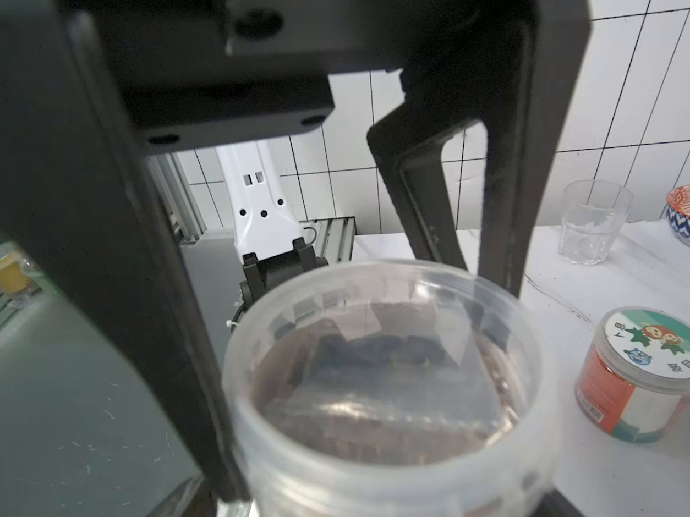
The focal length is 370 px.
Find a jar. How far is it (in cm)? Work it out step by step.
Pixel: (650, 358)
Opposite edges: (603, 429), (675, 318)
Size in the image = √((675 − 603)² + (429 − 318)²) = 132 px
Actual size ≈ 11.4 cm
Depth = focal length × actual size ÷ size in the image = 370 × 11.4 ÷ 132 = 32.0 cm
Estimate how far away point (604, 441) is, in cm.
34.6
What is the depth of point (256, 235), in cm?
35.6
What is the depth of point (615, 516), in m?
0.300
